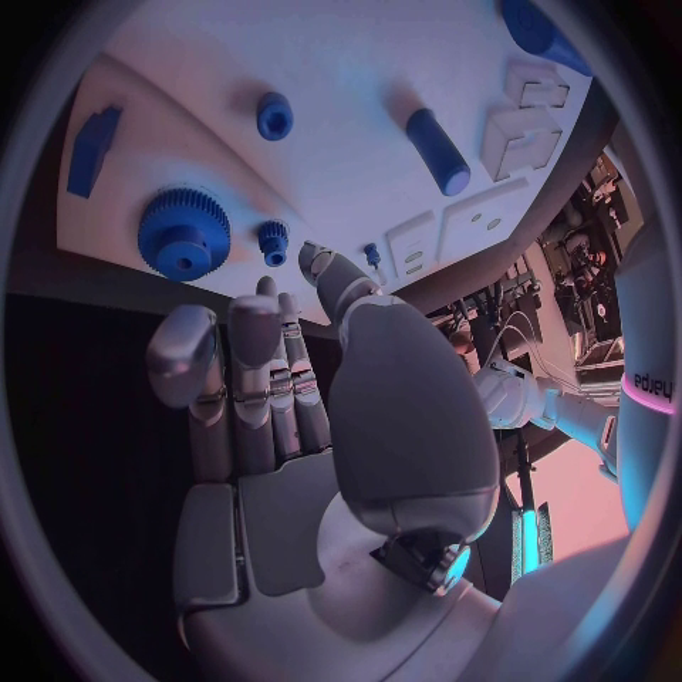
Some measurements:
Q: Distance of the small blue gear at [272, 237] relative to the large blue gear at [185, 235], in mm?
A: Roughly 55 millimetres
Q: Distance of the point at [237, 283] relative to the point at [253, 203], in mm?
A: Roughly 84 millimetres
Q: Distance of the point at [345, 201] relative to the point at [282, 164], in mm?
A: Roughly 54 millimetres
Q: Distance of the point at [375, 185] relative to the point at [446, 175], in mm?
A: Roughly 63 millimetres
